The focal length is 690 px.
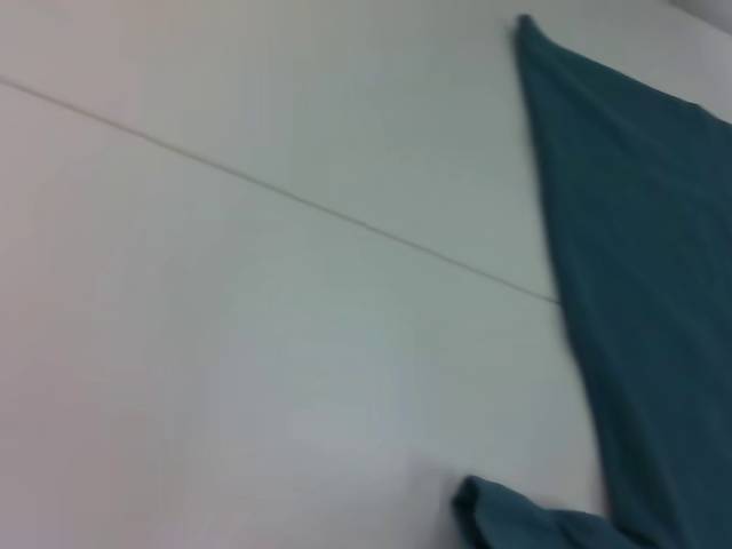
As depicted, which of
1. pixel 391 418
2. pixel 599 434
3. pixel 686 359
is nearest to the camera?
pixel 391 418

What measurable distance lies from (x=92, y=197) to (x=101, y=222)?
0.044ft

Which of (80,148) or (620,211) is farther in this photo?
(620,211)

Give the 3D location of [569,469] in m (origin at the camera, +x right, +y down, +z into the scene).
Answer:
(0.089, 0.080, 0.297)

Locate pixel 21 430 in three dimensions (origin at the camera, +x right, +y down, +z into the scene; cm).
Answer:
(-10.3, 4.6, 21.6)

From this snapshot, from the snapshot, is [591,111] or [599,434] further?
[591,111]

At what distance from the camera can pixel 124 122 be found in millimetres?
318

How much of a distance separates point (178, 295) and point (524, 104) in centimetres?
31.9

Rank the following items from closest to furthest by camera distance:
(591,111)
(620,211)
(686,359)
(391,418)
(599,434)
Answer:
(391,418)
(599,434)
(686,359)
(620,211)
(591,111)

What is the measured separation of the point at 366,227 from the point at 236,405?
12.5cm

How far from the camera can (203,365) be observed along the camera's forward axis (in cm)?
25.6

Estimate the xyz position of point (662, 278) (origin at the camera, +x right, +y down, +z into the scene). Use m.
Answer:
(0.181, 0.000, 0.418)

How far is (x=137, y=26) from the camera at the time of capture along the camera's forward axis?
0.37 m

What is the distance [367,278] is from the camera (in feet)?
1.05

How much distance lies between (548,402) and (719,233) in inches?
9.70

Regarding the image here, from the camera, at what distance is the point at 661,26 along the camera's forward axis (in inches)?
28.64

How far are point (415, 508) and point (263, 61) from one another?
0.26 meters

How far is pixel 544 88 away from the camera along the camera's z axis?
50.7cm

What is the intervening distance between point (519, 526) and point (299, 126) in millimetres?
225

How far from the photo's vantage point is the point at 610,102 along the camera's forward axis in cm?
53.6

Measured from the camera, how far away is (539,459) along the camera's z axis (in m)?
0.29

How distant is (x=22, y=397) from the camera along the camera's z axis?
0.730 feet

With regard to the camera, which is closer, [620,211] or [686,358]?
[686,358]
